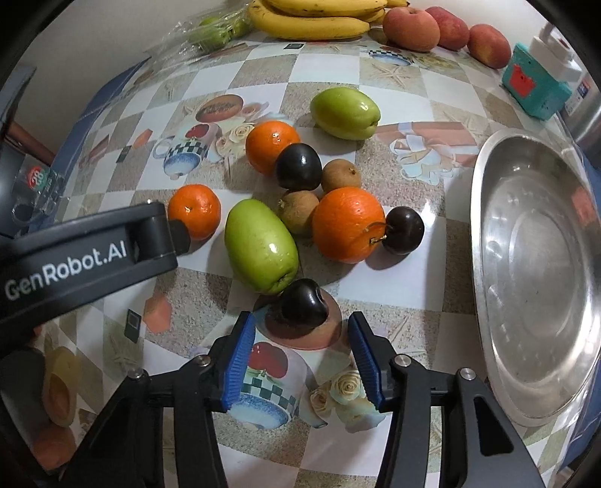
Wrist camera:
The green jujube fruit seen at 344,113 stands 4cm high.
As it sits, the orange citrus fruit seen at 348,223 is 4cm tall.
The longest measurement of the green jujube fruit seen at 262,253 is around 6cm.
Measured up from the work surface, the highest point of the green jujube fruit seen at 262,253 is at 3cm.
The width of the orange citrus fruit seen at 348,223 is 4cm.
